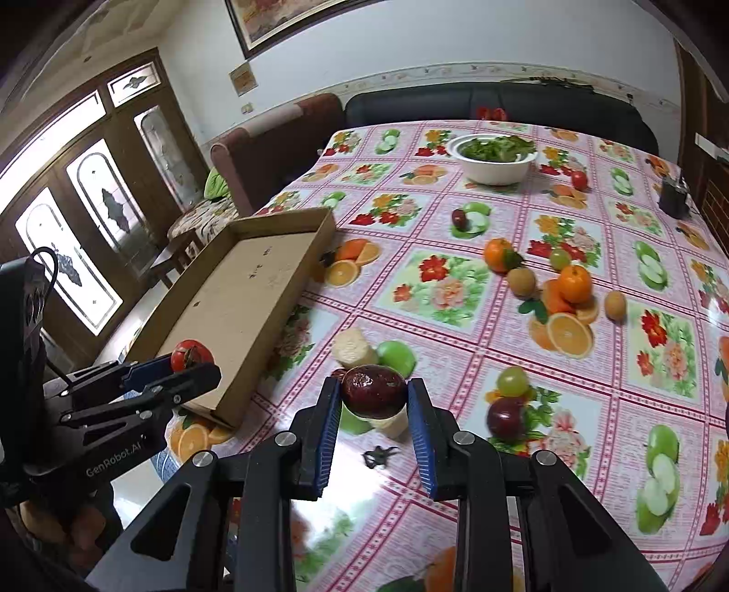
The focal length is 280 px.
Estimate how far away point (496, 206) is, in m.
0.337
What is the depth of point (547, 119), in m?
0.915
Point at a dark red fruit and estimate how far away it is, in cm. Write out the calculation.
Pixel: (373, 391)
Opposite edges: (374, 364), (374, 418)
Apparent size = 418 − 364 = 54 px
Actual size ≈ 2.4 cm
Depth = focal length × actual size / apparent size = 280 × 2.4 / 54 = 12.4 cm
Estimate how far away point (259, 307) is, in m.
0.304
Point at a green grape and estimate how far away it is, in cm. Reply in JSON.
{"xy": [512, 383], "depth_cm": 17.1}
